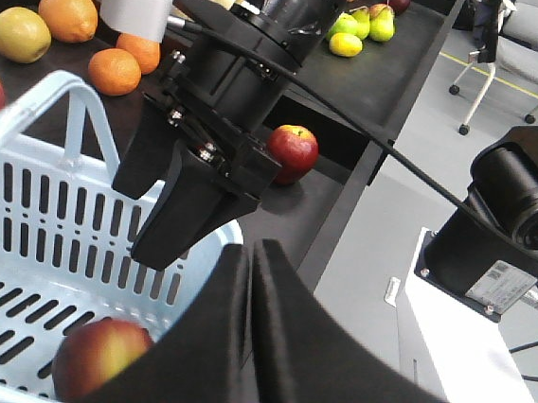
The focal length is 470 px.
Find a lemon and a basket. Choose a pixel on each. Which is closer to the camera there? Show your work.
Lemon: pixel (19, 33), depth ≈ 70.3 cm
Basket: pixel (48, 268), depth ≈ 47.1 cm
Compare the depths: 47.1 < 70.3
Answer: basket
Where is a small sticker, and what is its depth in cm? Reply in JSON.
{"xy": [501, 287], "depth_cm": 44.8}
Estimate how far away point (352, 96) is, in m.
0.97
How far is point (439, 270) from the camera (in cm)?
47.9
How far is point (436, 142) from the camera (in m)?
2.53
